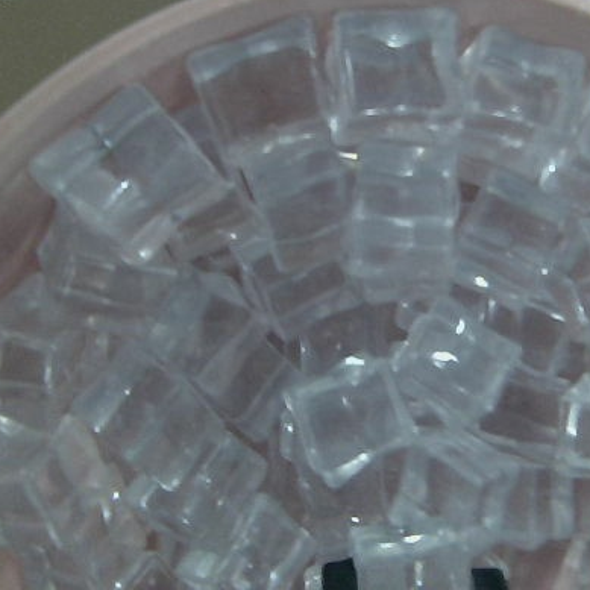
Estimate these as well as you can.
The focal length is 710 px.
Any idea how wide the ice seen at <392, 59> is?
About 2.6 centimeters.
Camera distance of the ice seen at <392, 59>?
About 13.9 centimeters.
